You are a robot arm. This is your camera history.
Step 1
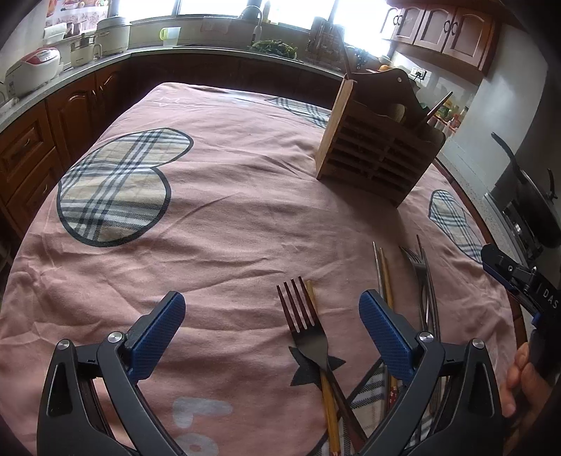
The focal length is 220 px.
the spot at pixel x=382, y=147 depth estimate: 9.0 inches
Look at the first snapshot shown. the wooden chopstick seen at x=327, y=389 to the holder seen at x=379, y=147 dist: 10.2 inches
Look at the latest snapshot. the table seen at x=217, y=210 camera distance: 7.7 inches
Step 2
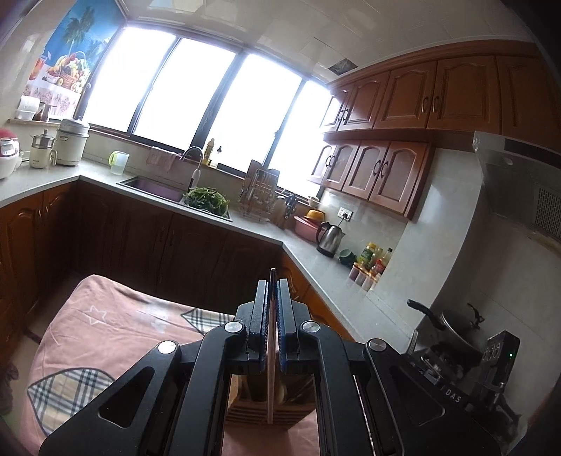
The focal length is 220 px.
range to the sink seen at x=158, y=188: 56.3 inches
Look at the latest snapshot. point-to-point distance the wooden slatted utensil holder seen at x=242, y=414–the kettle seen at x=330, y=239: 55.2 inches
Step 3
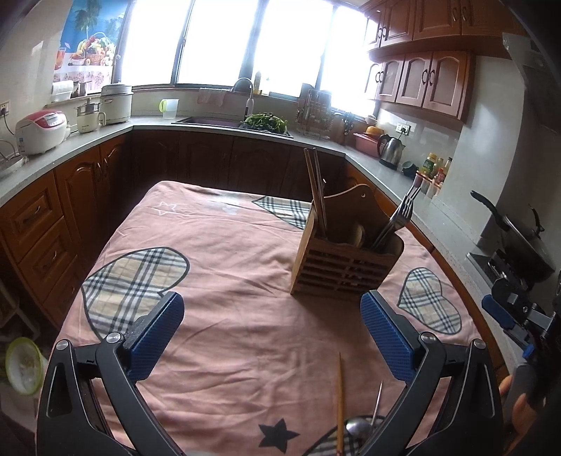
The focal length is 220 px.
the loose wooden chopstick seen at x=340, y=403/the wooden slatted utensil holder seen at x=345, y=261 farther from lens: The wooden slatted utensil holder
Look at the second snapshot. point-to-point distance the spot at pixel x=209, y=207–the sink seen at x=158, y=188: 17.5 inches
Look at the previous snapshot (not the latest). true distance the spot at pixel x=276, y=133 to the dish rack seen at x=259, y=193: 27.3 inches
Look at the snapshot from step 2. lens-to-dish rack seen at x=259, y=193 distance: 65.5 inches
